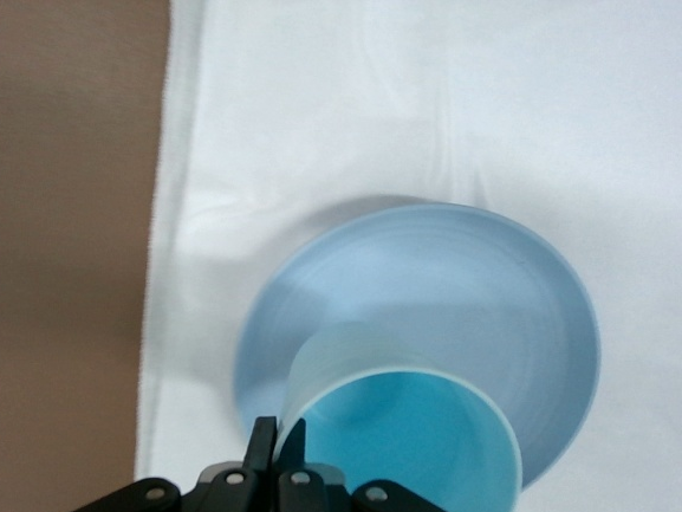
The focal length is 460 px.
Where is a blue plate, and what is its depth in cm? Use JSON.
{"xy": [465, 284], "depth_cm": 24.7}
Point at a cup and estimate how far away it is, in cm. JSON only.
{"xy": [389, 416], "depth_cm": 24.0}
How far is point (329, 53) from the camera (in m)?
0.216
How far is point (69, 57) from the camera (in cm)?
21.6
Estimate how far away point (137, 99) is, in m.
0.223
